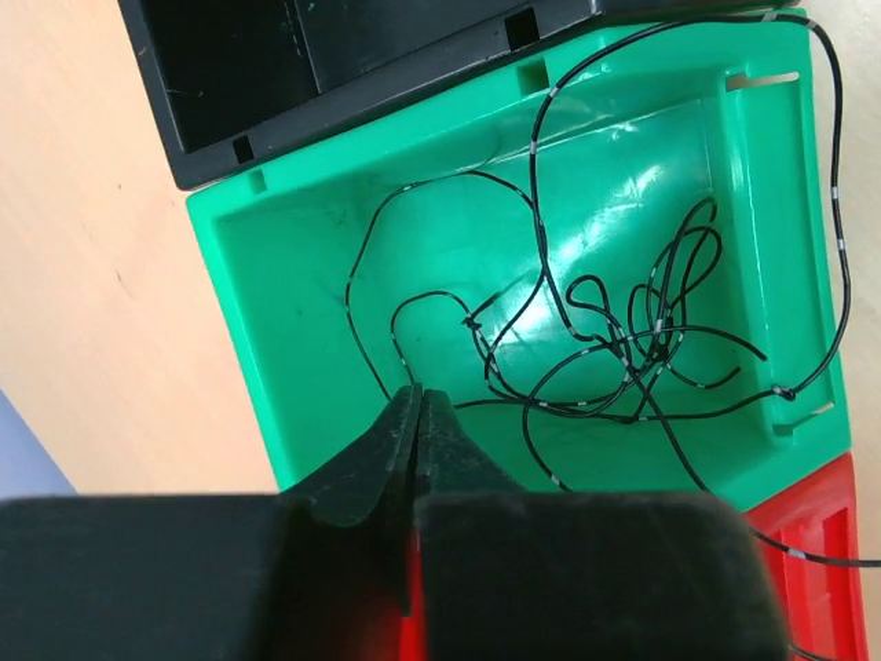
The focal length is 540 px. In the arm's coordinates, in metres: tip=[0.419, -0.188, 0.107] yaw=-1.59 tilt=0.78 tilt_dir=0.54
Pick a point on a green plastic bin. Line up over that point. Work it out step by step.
Green plastic bin: at (653, 134)
Spot straight below the gripper: (522, 333)
Offset right in the picture ≈ 0.045 m
Offset up in the picture ≈ 0.074 m
Picture right, in the arm's axes = (cos(yaw), sin(yaw)) = (cos(-1.59), sin(-1.59)) = (-0.019, -1.000)
Picture up, in the arm's axes = (-sin(yaw), cos(yaw)) = (1.000, -0.019)
Move = offset right × picture right + offset up × picture up = 0.045 × (-0.019, -1.000) + 0.074 × (1.000, -0.019) = (0.073, -0.046) m
Target = tip + move = (0.419, -0.188) + (0.073, -0.046) = (0.492, -0.234) m
Distance to move = √(0.073² + (-0.046)²) = 0.086 m
Lined up already (within 0.02 m)? 0.086 ≥ 0.02, so no
